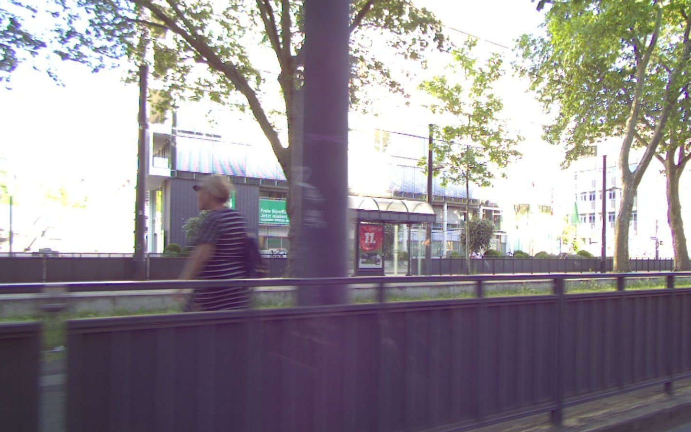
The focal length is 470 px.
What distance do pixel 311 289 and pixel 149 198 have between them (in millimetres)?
47217

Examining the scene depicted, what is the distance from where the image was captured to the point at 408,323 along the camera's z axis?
840 centimetres

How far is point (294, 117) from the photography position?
8.19 ft

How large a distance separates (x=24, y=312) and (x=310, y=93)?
9.21 m

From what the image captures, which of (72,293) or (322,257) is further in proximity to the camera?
(72,293)

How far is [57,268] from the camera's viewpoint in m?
14.3

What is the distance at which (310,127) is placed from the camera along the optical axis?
2504mm

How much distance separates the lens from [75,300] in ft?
33.0

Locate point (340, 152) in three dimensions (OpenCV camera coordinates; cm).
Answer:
(-2, -33, 261)

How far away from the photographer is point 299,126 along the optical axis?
2.48 metres

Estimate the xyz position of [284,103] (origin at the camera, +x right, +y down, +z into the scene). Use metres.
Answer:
(-0.32, -0.56, 2.52)

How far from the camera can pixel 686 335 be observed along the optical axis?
3907mm

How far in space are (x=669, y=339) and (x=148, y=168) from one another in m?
37.0

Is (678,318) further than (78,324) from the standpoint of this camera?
No

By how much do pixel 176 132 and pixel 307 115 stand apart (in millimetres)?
37381

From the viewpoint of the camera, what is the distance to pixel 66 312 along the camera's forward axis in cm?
917

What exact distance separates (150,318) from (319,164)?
263 inches

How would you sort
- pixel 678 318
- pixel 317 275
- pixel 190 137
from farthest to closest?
1. pixel 190 137
2. pixel 678 318
3. pixel 317 275

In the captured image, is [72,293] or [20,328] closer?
[20,328]

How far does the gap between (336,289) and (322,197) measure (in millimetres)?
472

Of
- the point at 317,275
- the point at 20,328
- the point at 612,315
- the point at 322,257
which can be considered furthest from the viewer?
the point at 20,328

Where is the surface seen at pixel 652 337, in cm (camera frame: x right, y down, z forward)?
(247, 94, 371)

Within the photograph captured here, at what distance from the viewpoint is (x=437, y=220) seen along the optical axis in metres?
53.0
